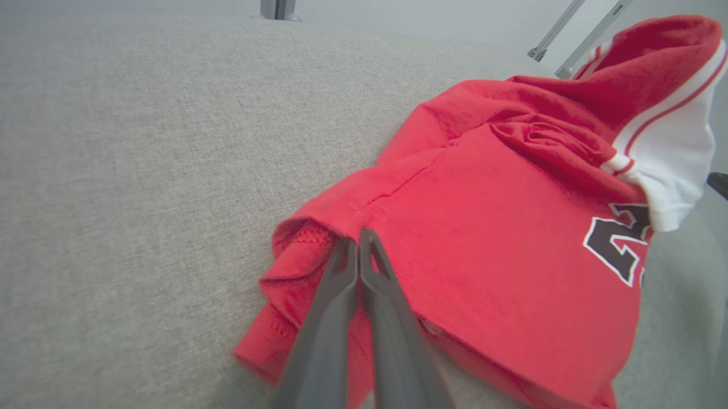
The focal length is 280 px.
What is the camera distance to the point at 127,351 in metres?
0.088

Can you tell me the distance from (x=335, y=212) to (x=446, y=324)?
0.066m

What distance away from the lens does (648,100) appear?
191 mm

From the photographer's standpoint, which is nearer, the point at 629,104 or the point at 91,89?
the point at 91,89

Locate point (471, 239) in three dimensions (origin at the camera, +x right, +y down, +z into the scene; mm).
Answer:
(57, 12, 147)

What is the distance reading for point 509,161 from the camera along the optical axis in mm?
188

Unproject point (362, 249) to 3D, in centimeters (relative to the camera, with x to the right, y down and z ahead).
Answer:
(-0.1, 1.1, 9.1)

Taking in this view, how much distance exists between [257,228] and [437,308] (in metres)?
0.087

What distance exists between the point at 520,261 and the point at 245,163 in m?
0.156

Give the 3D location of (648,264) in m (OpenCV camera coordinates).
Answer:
(0.246, 0.043, 0.230)

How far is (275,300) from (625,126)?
28.0cm

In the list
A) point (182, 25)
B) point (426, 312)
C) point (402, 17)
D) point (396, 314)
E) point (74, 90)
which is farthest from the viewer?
point (402, 17)

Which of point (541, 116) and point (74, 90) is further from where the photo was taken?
point (541, 116)

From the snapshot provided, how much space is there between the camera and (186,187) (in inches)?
4.92

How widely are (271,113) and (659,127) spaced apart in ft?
0.906

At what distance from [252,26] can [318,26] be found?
7.0 cm

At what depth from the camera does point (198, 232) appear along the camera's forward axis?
0.116m

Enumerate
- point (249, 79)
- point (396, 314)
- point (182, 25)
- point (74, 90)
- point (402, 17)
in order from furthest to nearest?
point (402, 17)
point (182, 25)
point (249, 79)
point (74, 90)
point (396, 314)

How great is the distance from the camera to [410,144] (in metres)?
0.168

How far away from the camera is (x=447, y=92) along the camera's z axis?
208 mm

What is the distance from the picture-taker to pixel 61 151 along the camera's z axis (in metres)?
0.116

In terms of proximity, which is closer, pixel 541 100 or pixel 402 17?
pixel 541 100

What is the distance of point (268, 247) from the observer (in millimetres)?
122
